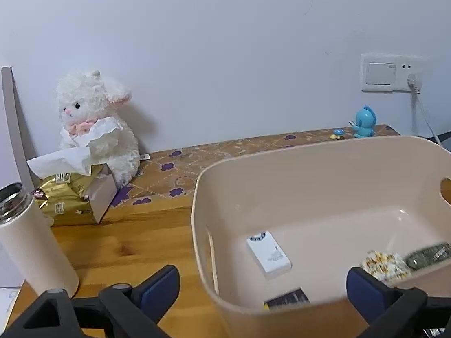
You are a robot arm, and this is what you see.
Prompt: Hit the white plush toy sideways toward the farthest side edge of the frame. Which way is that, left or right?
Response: right

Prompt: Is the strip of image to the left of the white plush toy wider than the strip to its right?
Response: no

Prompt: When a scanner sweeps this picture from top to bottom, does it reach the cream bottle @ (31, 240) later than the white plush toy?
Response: yes

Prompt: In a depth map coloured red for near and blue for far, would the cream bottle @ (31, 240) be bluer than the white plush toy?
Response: no

